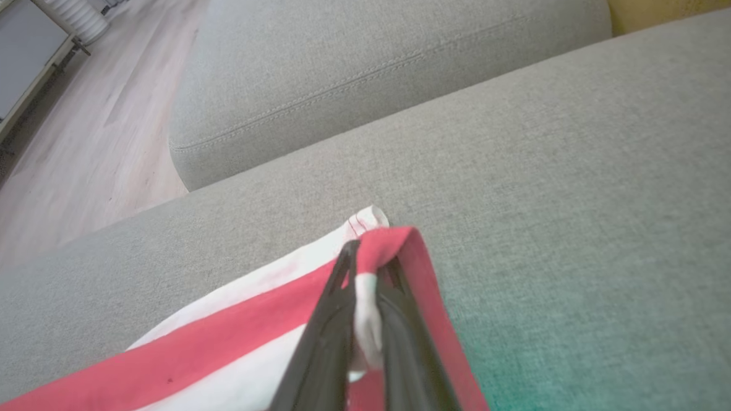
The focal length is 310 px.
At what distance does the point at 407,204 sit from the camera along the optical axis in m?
0.167

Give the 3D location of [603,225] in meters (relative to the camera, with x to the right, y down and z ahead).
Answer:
(0.101, 0.008, 0.128)

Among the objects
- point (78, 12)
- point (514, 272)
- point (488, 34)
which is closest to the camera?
point (514, 272)

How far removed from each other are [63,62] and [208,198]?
320.4 cm

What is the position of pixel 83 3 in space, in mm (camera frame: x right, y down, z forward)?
(-2171, -1566, 2293)

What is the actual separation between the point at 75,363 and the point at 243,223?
141 millimetres

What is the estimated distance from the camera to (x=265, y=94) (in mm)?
357

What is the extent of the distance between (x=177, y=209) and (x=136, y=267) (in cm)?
5.3

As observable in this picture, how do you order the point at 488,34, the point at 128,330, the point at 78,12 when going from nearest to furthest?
the point at 128,330 → the point at 488,34 → the point at 78,12

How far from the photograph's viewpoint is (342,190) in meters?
0.189

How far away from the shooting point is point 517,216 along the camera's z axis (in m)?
0.143

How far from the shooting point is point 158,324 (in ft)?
0.571

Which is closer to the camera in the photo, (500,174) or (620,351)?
(620,351)

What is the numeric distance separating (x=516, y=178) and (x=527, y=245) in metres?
0.038

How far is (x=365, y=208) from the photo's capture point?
170 mm

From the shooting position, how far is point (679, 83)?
6.30 inches

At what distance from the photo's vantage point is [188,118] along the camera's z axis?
39.1 cm

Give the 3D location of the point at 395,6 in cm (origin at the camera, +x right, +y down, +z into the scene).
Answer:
(3.2, -21.3, 33.6)

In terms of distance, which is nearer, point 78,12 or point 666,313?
point 666,313

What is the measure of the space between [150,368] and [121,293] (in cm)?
10.1

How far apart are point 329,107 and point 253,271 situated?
0.238m

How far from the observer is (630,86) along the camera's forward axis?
0.170m

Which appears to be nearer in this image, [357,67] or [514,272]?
[514,272]
